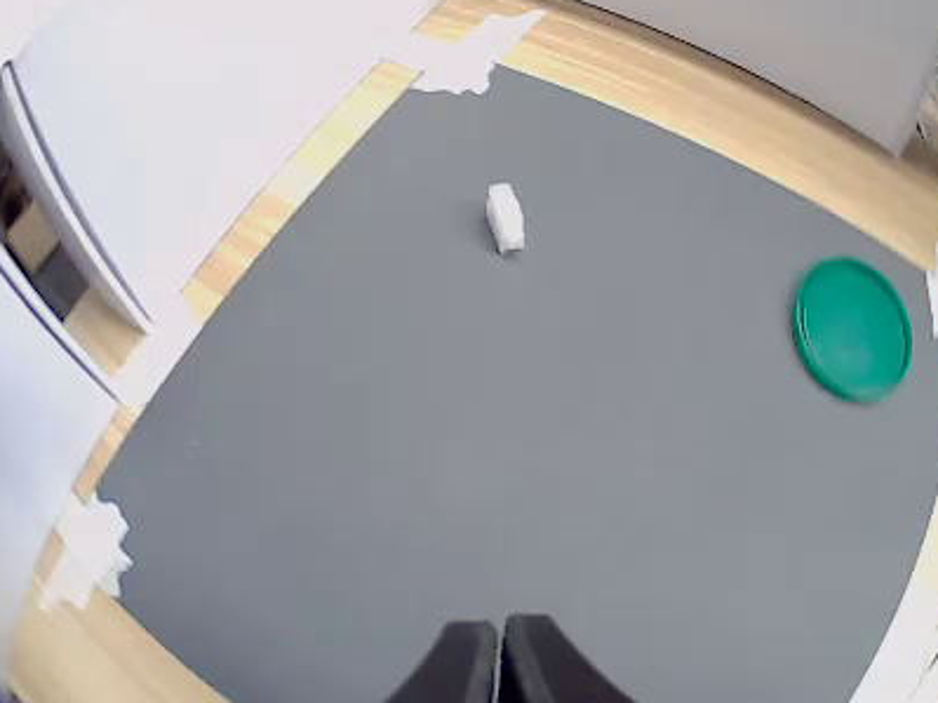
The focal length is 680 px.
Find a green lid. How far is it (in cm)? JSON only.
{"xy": [852, 323], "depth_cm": 31.1}
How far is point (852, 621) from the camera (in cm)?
21.9
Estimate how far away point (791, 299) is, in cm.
32.1
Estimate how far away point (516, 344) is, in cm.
30.6
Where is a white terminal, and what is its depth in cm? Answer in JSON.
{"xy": [501, 210], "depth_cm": 32.4}
